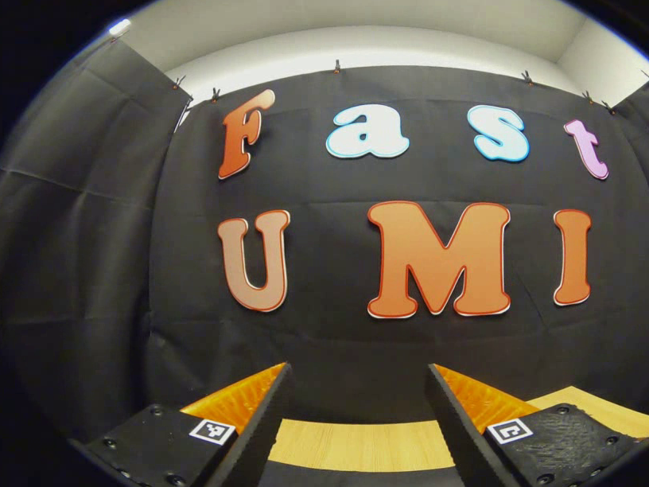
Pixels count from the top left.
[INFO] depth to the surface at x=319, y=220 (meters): 0.752
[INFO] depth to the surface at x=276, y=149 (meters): 0.854
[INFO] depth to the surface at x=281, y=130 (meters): 0.862
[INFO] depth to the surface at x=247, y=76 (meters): 1.023
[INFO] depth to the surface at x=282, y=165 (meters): 0.833
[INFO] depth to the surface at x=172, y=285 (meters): 0.841
